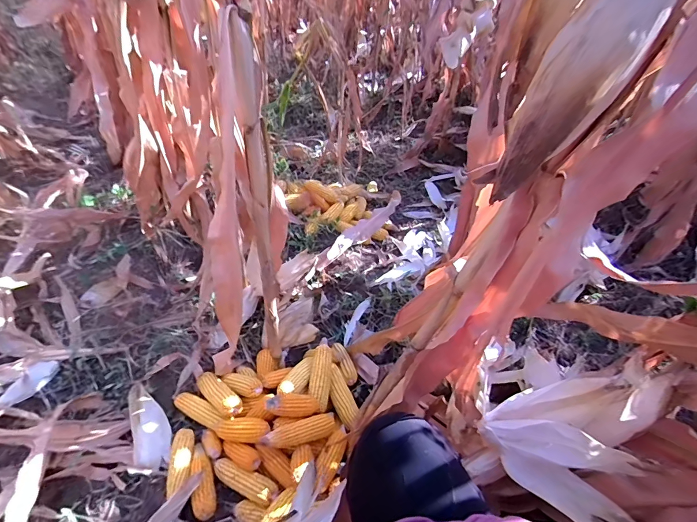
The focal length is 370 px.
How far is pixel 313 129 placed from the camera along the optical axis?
8.030ft

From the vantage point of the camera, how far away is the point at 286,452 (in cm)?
86.0

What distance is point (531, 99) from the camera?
11.02 inches

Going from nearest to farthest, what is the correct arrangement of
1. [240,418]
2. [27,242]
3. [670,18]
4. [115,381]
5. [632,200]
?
[670,18] < [240,418] < [115,381] < [27,242] < [632,200]

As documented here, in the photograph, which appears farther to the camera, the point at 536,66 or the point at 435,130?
the point at 435,130

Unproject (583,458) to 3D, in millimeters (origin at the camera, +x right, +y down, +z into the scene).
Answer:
(350, 295, 554)

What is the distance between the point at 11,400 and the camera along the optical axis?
3.386 feet

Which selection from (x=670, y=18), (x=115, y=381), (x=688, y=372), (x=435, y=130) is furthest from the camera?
(x=435, y=130)

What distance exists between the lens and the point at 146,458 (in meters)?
0.858

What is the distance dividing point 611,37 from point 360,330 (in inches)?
38.03

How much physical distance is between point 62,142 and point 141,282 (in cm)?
153.1

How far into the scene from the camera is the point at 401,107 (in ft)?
8.088

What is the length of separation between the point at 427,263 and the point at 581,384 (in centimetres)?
81.4

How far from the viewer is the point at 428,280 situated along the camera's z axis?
68.2 cm

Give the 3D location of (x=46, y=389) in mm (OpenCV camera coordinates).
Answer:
(-864, 367, 1064)

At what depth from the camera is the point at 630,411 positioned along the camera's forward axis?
1.895ft

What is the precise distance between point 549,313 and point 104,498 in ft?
4.040

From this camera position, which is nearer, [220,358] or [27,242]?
[220,358]

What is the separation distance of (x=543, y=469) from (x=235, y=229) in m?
0.645

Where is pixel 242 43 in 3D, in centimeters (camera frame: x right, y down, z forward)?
(-15.1, -31.0, 52.8)

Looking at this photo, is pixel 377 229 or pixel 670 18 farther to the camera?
pixel 377 229

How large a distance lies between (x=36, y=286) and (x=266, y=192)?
120.8 centimetres

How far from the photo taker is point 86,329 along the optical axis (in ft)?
3.968
